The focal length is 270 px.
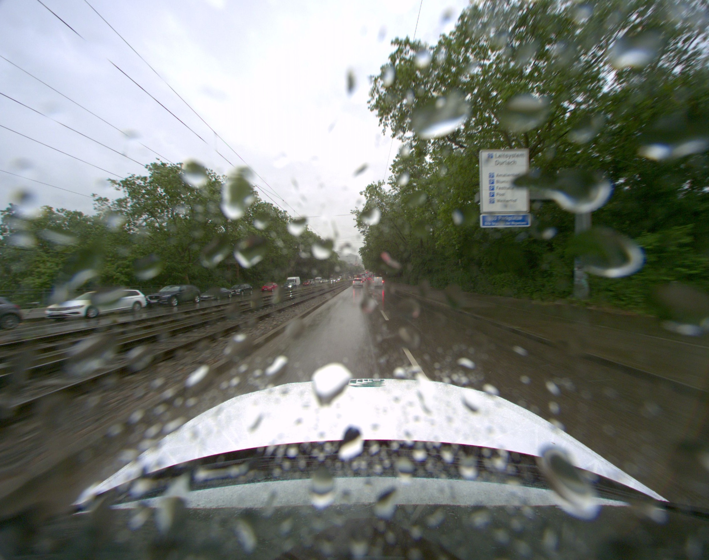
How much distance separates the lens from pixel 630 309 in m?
8.63

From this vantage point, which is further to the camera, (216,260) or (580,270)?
(216,260)

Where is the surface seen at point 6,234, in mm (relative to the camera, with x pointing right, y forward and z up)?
(-54885, 41196, 6781)

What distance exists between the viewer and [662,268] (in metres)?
8.12

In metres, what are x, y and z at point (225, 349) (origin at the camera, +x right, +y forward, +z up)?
(-2.78, 5.49, -1.44)

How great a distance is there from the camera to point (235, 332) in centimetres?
742

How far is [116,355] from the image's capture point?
537 cm

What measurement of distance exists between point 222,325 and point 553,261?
1407 centimetres

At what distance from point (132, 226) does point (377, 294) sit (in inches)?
1212

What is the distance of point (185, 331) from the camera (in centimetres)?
788

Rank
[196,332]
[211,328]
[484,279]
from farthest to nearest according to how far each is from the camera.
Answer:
[484,279], [211,328], [196,332]

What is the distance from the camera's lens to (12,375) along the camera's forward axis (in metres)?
3.97

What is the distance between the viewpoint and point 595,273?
996cm

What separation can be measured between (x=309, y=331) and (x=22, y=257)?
5666 centimetres

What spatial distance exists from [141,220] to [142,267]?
5.22m

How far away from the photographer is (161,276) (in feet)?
103

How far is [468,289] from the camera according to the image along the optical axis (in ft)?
70.3

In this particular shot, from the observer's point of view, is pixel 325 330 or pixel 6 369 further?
pixel 325 330

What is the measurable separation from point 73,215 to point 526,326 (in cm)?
6509

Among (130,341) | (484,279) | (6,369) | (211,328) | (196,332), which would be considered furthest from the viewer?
(484,279)

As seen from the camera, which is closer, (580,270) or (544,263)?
(580,270)

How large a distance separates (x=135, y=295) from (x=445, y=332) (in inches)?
763

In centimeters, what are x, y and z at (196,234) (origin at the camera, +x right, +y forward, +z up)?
(-1923, 3135, 518)
